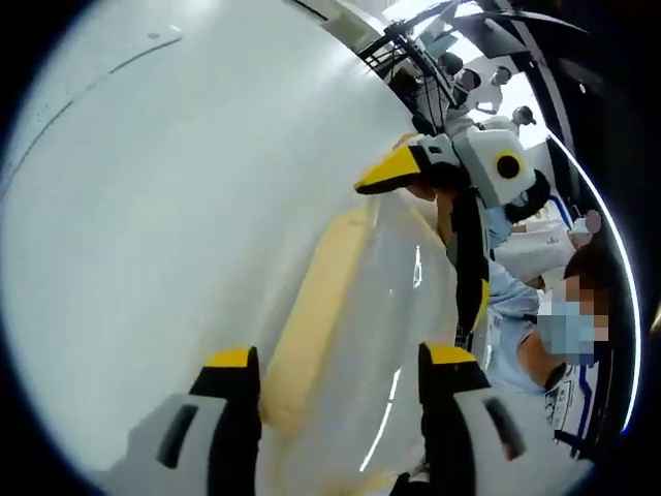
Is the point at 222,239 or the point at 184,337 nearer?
the point at 184,337

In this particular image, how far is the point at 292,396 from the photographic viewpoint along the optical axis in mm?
68

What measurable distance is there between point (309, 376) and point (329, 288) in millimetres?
37

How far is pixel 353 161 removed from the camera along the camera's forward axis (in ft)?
0.87

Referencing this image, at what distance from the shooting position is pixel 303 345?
0.08 metres

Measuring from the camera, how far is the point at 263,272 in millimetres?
156

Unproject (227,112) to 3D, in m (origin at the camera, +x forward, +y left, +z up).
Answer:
(0.160, 0.105, 0.130)

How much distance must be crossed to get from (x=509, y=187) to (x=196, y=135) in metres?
0.27

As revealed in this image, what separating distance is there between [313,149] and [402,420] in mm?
353

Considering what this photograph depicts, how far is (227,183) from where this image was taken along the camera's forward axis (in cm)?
15.1

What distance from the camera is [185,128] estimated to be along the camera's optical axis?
13.0cm

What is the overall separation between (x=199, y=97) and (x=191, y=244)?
0.483ft

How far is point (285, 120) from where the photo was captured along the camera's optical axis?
0.677ft

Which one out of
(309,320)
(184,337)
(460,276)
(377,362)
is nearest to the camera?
(309,320)

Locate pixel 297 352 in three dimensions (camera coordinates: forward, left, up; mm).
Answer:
(77, 15, -41)

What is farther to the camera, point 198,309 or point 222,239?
point 222,239

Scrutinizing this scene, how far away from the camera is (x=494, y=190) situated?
6.01 inches
